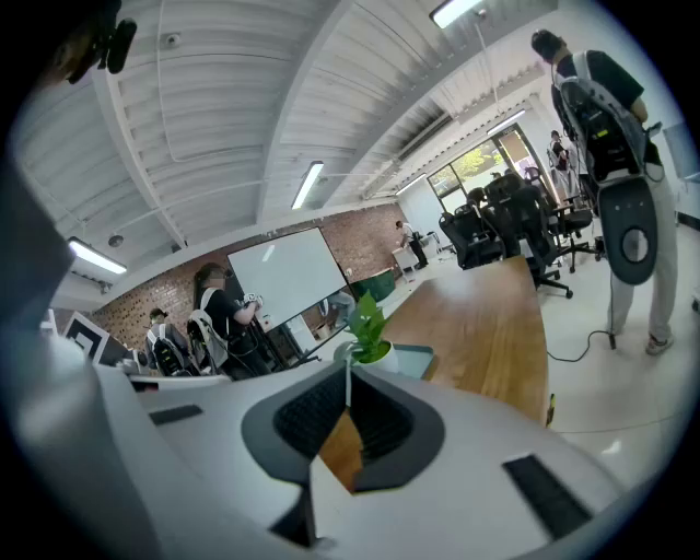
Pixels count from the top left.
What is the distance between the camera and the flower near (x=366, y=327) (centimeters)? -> 36.5 centimeters
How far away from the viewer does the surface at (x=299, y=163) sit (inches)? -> 95.3 inches
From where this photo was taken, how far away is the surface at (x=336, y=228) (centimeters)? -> 416.0 centimeters
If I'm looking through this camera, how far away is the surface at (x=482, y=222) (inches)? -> 82.0 inches
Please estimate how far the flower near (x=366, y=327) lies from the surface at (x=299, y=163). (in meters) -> 3.060 meters
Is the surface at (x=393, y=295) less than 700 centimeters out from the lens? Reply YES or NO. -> YES
